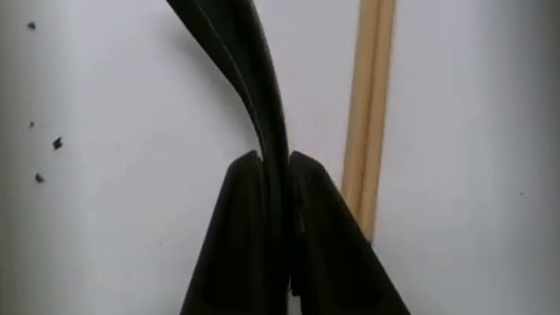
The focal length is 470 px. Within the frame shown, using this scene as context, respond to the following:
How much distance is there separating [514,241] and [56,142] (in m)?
0.17

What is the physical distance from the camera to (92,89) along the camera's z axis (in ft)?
0.55

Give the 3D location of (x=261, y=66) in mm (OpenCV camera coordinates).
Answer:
(-5, -21, 112)

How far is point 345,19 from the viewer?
177 millimetres

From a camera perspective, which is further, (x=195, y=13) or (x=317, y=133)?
(x=317, y=133)

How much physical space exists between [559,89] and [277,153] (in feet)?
0.41

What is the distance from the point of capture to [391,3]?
0.588ft

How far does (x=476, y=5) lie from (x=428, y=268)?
0.10 meters

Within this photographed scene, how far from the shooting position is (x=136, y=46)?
171 mm

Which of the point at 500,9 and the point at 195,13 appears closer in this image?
the point at 195,13

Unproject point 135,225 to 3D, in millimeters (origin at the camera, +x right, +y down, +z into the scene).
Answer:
(-52, 25, 163)

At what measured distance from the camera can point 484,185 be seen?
0.17 meters

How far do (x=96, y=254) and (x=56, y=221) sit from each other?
0.02m

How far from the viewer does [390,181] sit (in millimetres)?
171

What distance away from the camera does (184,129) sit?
168mm

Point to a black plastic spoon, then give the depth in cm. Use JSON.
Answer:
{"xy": [209, 9], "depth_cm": 10.8}

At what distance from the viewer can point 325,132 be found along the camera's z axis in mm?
171
